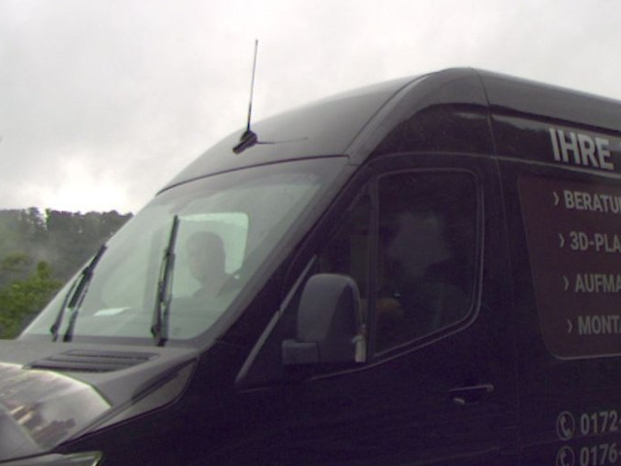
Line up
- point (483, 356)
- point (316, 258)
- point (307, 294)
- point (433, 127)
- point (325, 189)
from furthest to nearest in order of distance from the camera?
point (316, 258) → point (307, 294) → point (325, 189) → point (433, 127) → point (483, 356)

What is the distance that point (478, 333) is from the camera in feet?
11.7

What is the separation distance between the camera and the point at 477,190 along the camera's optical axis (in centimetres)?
393

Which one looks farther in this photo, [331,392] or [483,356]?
[483,356]

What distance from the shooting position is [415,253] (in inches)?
158

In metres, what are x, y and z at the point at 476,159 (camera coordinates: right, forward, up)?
(0.68, 3.76, 0.28)

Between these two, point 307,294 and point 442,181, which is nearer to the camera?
point 442,181

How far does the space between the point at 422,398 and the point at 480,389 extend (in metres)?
0.47

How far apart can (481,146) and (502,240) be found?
1.40ft

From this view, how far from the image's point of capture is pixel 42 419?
3051 millimetres

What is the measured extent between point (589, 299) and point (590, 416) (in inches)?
19.5

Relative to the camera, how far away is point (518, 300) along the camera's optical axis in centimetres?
386

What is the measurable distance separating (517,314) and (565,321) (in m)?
0.26

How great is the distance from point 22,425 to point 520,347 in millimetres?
1882

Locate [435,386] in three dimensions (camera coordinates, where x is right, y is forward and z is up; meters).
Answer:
(0.46, 3.30, -0.54)

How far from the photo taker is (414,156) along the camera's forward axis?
138 inches

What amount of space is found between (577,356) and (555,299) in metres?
0.33

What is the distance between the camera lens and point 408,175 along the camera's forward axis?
3505mm

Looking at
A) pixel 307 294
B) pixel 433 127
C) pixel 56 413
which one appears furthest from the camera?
pixel 307 294

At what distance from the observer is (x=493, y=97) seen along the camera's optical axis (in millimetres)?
3935

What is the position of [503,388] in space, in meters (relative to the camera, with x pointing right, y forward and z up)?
(0.77, 3.57, -0.59)

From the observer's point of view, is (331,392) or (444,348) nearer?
(331,392)

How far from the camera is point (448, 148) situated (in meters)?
3.59
